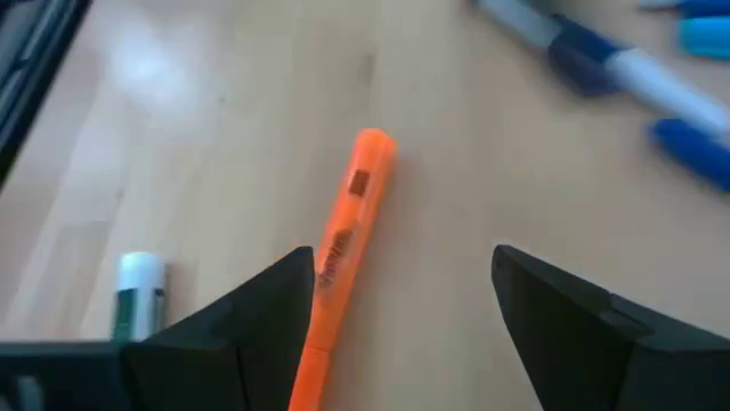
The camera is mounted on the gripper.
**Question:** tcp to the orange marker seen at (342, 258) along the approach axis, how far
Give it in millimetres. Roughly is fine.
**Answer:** Around 33 millimetres to go.

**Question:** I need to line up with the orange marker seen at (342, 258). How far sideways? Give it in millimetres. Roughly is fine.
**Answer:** Maybe 18 millimetres to the left.

